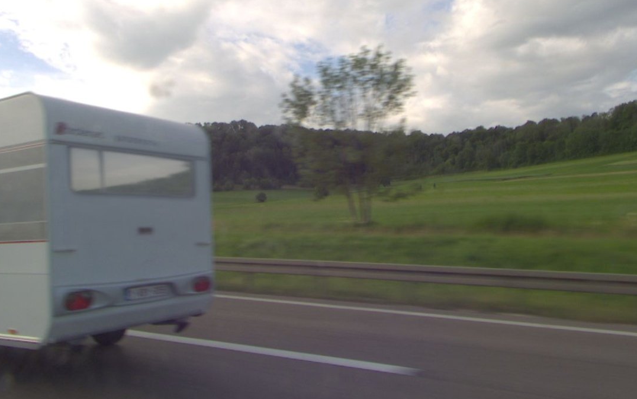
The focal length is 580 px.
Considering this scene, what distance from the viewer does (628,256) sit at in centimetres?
1530

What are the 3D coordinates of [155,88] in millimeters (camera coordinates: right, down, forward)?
(-1275, -837, 4517)

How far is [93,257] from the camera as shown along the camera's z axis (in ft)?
14.4

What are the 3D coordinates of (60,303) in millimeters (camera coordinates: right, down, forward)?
(-2064, 801, 4580)

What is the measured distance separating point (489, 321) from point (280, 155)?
5.09m

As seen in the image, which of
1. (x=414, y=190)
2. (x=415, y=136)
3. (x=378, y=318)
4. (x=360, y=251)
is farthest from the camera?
(x=414, y=190)

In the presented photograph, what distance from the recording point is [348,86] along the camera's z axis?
30.5m

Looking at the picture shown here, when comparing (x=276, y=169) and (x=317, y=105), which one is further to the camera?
(x=317, y=105)

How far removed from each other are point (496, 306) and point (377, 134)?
2034 centimetres

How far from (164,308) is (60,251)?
1.05 metres

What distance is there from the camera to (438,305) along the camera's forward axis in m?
10.8

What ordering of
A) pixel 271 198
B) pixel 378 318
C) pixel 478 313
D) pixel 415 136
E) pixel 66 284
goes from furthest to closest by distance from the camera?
pixel 415 136 > pixel 478 313 > pixel 378 318 > pixel 271 198 > pixel 66 284

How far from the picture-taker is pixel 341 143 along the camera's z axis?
3191 cm

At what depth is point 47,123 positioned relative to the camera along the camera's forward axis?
472cm

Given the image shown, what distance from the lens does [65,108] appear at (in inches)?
181

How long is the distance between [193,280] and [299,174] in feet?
81.7

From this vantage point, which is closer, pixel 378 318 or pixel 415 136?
pixel 378 318

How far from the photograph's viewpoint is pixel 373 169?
33.2 metres

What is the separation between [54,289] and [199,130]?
1699 mm

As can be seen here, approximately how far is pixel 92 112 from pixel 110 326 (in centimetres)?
158

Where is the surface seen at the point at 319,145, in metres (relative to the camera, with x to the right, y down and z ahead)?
(0.06, -2.92, 32.60)

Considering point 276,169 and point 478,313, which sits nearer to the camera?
point 276,169

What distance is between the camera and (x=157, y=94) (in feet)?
14.6
